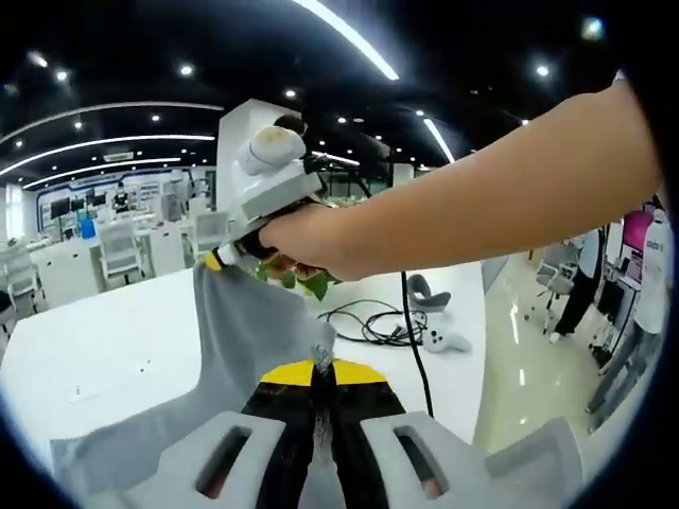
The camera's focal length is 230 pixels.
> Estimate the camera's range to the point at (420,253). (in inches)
Approximately 5.2 inches
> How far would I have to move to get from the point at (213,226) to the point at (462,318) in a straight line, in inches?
Approximately 106.9 inches
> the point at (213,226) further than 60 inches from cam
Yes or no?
Yes
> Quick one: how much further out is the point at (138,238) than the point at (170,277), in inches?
Approximately 38.8 inches
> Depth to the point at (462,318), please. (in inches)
Approximately 24.5 inches
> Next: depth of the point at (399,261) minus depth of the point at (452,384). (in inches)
Approximately -8.9 inches
